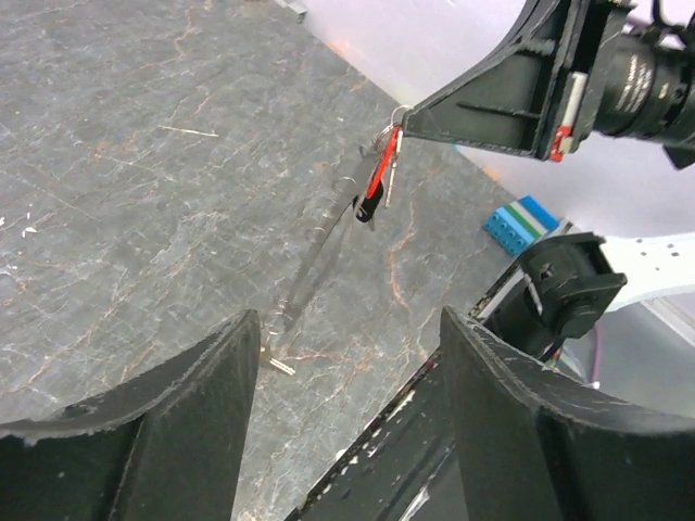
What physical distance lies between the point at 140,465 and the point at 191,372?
0.091ft

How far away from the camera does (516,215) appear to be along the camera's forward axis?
64.8 cm

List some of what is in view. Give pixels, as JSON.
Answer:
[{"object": "keyring", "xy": [371, 202]}]

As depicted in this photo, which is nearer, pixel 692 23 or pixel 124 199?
pixel 692 23

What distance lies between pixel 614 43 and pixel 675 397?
0.511 meters

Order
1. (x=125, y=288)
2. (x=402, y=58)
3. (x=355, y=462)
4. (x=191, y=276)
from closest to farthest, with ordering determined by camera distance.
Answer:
1. (x=355, y=462)
2. (x=125, y=288)
3. (x=191, y=276)
4. (x=402, y=58)

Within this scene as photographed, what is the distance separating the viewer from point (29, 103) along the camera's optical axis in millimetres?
508

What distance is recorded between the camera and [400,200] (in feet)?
2.063

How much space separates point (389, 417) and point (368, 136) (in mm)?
428

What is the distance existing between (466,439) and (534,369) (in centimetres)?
3.2

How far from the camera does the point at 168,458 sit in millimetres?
77

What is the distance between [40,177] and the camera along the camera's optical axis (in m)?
0.455

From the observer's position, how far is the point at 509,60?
27.1 cm

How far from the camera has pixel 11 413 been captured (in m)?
0.327

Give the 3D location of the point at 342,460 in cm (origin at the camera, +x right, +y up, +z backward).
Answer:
(-0.4, -16.7, -39.0)

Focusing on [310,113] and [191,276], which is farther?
[310,113]

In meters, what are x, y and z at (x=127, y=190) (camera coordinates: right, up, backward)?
(-0.224, 0.072, -0.482)

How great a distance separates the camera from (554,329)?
45.4 centimetres
